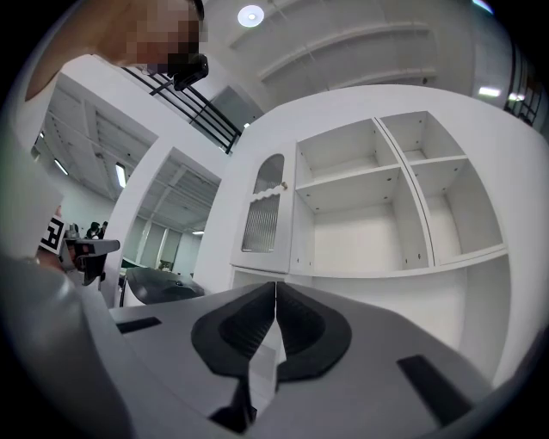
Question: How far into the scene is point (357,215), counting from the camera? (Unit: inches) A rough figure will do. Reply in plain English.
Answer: It's 22 in away.

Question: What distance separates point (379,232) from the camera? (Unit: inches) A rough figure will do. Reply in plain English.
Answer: Depth: 18 in.

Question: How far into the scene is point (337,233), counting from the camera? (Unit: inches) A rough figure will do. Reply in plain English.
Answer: 23 in or so.

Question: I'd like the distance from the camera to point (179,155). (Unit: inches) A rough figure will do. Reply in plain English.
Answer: That's 53 in.

